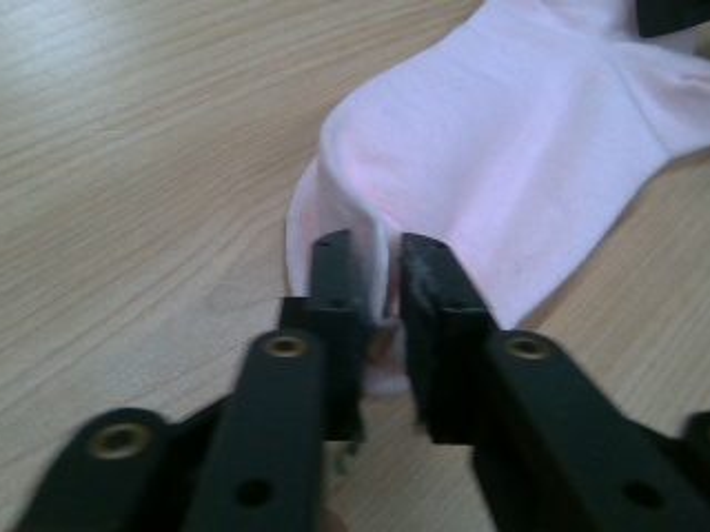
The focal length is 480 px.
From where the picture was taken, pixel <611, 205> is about 5.6 in away.
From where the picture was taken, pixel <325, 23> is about 6.5 in away.
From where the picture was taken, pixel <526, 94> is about 6.2 in away.
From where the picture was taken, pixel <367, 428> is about 4.2 in away.
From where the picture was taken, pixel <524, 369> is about 2.6 in away.
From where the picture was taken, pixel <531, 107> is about 6.1 in away.
